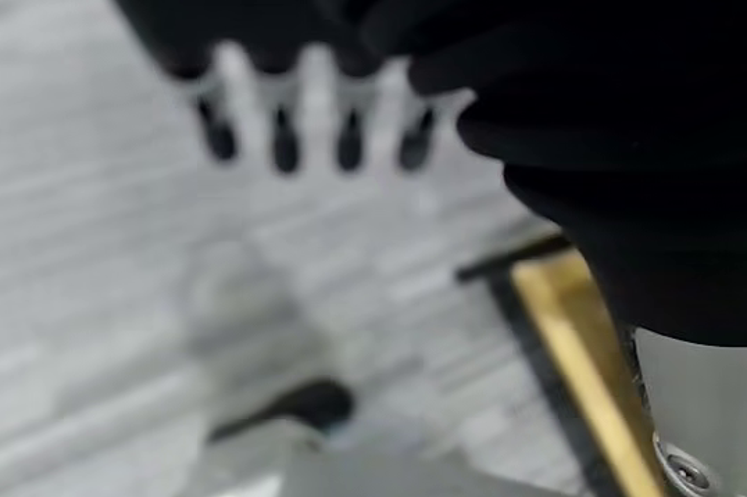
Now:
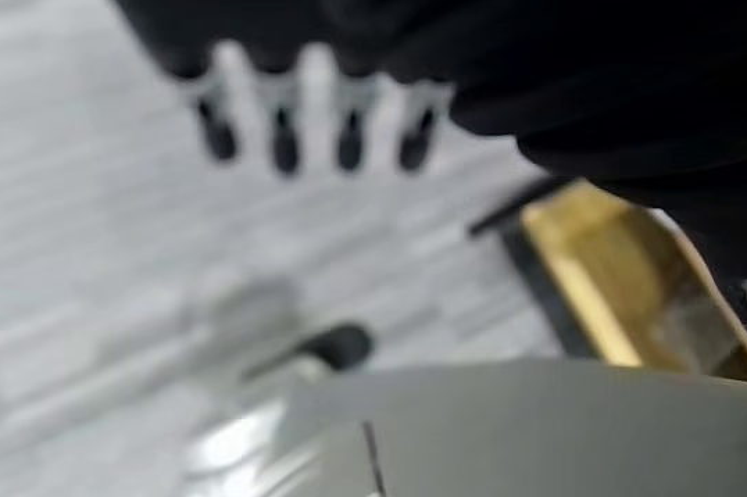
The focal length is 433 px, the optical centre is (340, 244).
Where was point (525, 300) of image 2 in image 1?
[511, 353]
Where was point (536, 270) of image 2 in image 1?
[524, 324]
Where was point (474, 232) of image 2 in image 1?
[462, 277]
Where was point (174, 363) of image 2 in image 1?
[138, 414]
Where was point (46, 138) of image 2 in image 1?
[16, 167]
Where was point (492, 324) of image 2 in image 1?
[476, 377]
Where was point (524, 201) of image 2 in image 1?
[516, 258]
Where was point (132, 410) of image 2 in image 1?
[91, 464]
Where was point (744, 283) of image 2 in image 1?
moved
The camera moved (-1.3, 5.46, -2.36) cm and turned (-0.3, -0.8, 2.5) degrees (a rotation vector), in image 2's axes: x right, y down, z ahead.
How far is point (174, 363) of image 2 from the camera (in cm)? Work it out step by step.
Match in image 1: (138, 414)
Lens distortion: small
With the camera's turn undone = (138, 414) rotated by (0.3, 0.8, -2.5) degrees = (153, 419)
Disparity in y = 419 - 363 = 56 px
Pixels from centre = 419 - 244 = 175 px
Depth = (focal length · move down - pixels from centre · move ahead) / disparity = (433 · 5.46 - 175 · (-2.36)) / 56 = (2364.18 - (-413)) / 56 = 2777.18 / 56 = 49.6 cm
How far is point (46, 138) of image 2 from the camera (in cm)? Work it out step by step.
Match in image 1: (16, 167)
Lens distortion: small
With the camera's turn undone = (16, 167) rotated by (0.3, 0.8, -2.5) degrees = (22, 179)
Disparity in y = 179 - 138 = 41 px
Pixels from centre = 179 - 244 = -65 px
Depth = (focal length · move down - pixels from centre · move ahead) / disparity = (433 · 5.46 - (-65) · (-2.36)) / 41 = (2364.18 - 153.4) / 41 = 2210.78 / 41 = 53.9 cm
